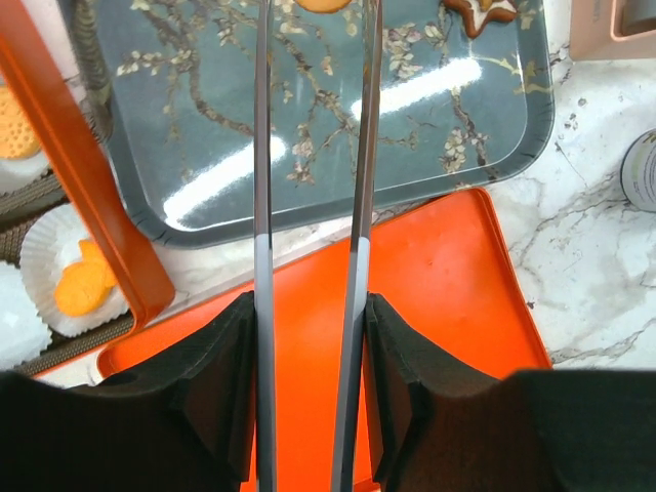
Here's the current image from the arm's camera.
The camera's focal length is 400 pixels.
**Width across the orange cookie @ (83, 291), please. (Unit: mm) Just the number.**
39

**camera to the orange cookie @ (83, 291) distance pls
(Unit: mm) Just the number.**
286

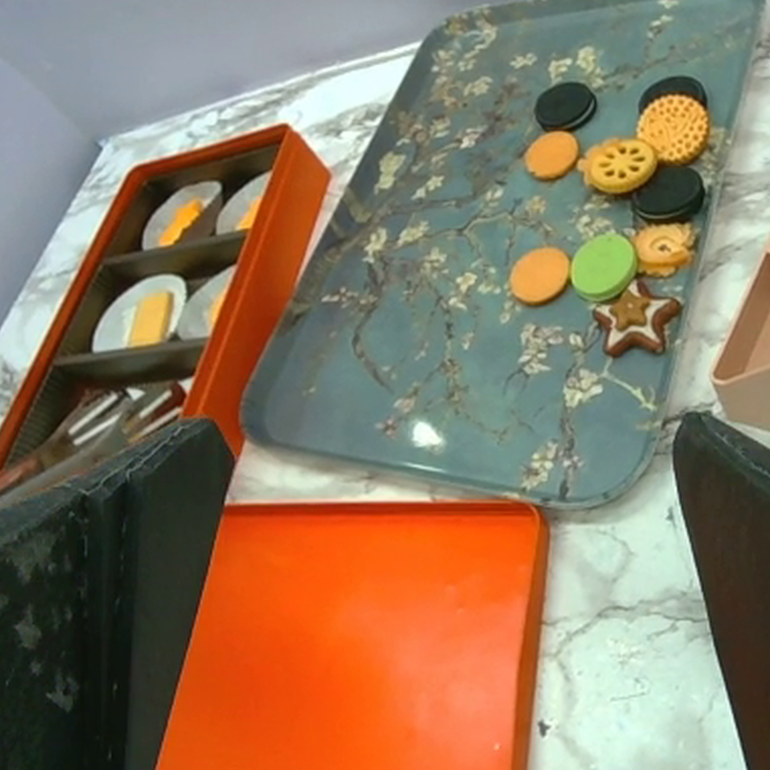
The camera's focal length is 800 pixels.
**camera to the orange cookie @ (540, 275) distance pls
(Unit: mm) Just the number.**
522

